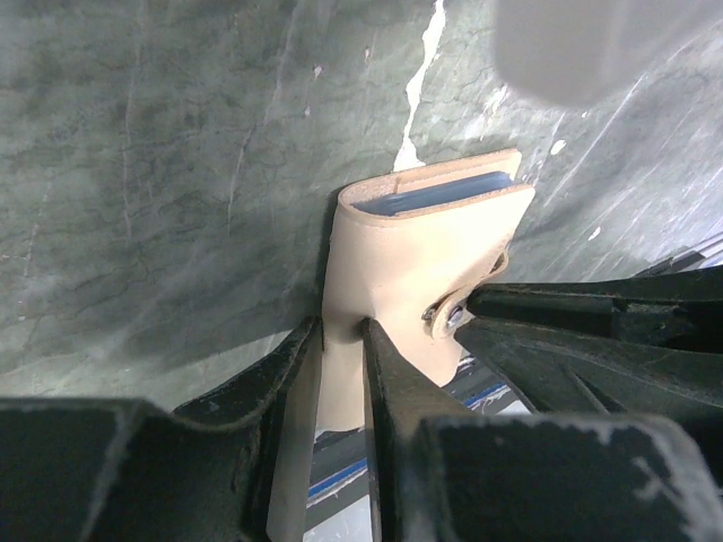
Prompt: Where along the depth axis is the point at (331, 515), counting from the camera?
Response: Approximately 28.8 cm

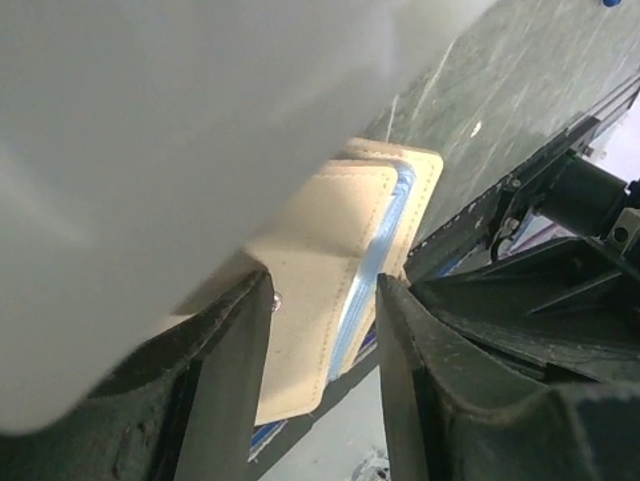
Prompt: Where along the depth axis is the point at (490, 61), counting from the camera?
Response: Approximately 24.9 cm

